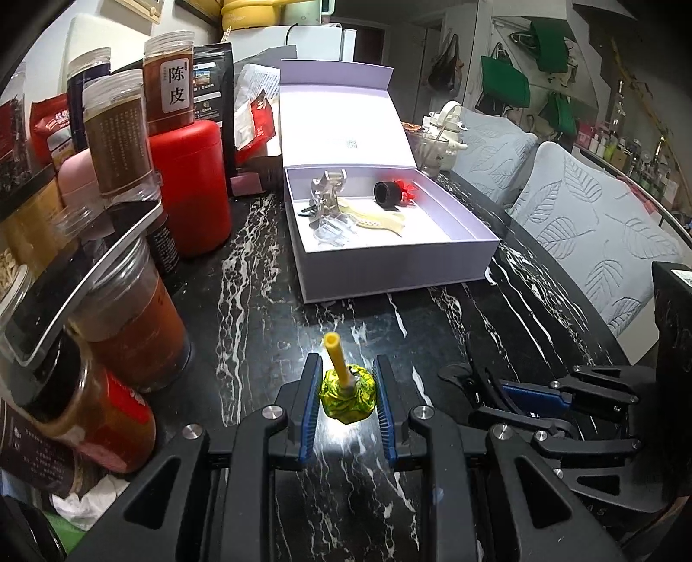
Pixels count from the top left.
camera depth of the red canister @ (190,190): 23 cm
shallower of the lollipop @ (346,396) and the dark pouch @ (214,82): the lollipop
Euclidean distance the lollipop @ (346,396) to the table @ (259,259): 23 cm
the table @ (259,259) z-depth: 29 cm
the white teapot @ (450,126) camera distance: 52 cm
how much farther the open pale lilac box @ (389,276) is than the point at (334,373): 15 cm
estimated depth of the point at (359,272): 24 cm
